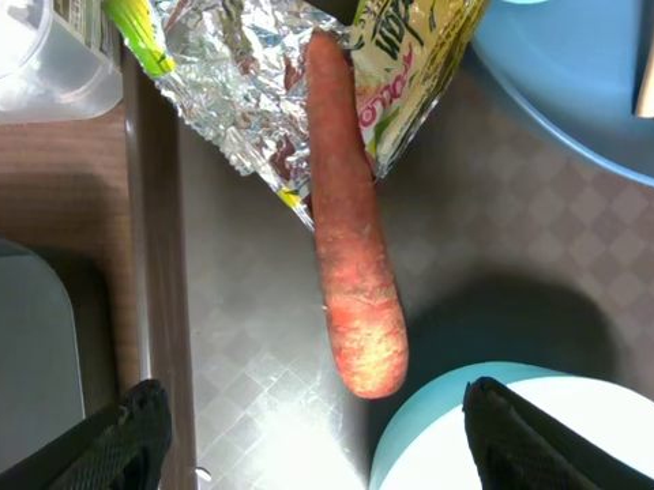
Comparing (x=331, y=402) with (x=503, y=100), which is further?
(x=331, y=402)

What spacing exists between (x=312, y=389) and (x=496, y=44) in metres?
0.152

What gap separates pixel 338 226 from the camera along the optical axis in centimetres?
15.0

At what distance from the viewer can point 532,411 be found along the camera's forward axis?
0.250ft

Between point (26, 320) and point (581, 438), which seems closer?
point (581, 438)

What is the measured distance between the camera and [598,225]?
0.182 meters

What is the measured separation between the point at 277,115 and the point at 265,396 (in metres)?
0.111

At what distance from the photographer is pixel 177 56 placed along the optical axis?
143 mm

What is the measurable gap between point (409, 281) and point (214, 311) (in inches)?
3.07

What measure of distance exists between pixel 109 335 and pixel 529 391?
14.9cm

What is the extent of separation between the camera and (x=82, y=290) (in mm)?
147

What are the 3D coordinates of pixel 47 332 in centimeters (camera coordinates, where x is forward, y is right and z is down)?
(16.5, -10.7, 3.4)

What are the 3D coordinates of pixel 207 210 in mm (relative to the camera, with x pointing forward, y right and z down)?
(169, -46, -13)

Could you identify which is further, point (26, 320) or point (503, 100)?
point (26, 320)

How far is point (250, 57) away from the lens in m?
0.158

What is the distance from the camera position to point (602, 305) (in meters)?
0.186

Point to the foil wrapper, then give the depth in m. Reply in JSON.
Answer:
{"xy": [237, 94], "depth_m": 0.159}

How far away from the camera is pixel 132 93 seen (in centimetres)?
15.0
